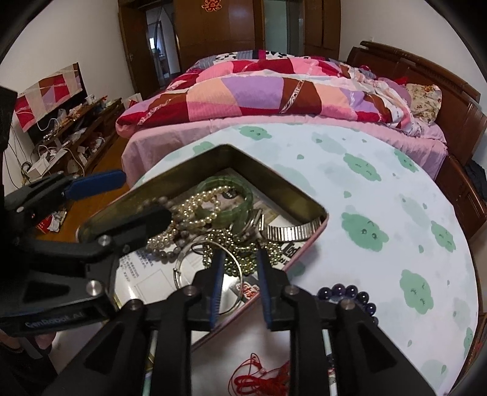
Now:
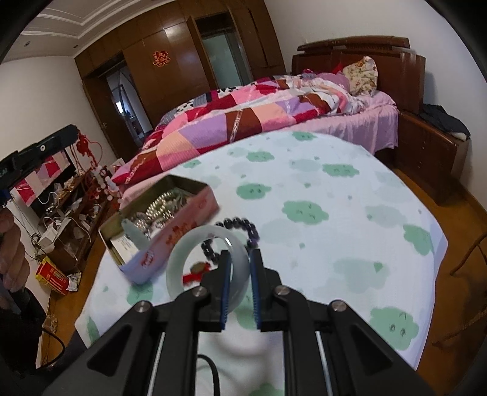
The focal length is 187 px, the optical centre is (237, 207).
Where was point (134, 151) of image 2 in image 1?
[155, 89]
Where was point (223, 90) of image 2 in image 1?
[272, 53]
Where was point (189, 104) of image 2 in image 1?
[231, 55]
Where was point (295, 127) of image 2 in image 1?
[355, 124]
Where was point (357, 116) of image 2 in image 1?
[413, 140]
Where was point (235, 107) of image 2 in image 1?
[293, 75]
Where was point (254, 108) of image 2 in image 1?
[316, 85]
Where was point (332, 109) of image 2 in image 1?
[393, 121]
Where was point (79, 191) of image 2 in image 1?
[85, 120]
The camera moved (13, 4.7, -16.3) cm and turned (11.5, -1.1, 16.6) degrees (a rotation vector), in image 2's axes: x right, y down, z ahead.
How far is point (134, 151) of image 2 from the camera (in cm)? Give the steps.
Same point in image 1: (155, 89)
Lens distortion: too large to triangulate
Estimated depth ≈ 348.3 cm
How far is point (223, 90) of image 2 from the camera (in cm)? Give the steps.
Same point in image 1: (272, 53)
Lens distortion: too large to triangulate
Estimated depth ≈ 187.1 cm
